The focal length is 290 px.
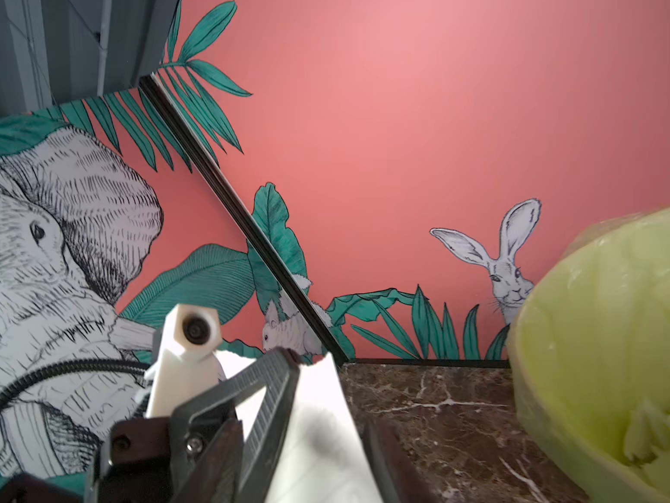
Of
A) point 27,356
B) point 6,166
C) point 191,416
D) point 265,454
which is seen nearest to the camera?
point 265,454

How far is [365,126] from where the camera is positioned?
543mm

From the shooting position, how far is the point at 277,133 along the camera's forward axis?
639mm

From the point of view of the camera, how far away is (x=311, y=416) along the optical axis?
10.6 centimetres

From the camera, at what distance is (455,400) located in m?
0.600

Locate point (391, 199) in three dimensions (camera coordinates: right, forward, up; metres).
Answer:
(0.106, 0.589, 0.093)

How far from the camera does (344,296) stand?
792 mm

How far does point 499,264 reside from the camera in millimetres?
554

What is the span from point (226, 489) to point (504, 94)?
510mm

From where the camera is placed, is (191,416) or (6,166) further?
(6,166)

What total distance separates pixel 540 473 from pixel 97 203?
2.990 feet

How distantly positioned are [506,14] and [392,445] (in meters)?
0.487

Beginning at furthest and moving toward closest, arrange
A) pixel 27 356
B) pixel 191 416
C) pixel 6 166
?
pixel 6 166 > pixel 27 356 > pixel 191 416

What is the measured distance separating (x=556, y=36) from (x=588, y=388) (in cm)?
36.6

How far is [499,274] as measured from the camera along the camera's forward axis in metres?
0.562

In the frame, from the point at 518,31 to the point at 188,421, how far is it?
0.514m

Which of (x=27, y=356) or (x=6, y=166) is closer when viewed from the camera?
(x=27, y=356)

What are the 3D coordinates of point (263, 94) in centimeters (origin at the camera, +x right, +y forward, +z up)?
(-15.4, 60.9, 30.7)

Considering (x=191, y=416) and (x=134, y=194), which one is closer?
(x=191, y=416)

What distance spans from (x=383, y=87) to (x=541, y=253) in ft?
1.169

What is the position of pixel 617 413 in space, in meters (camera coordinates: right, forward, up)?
(0.277, 0.319, -0.150)

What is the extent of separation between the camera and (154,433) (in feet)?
0.434

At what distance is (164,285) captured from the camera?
63.7 centimetres
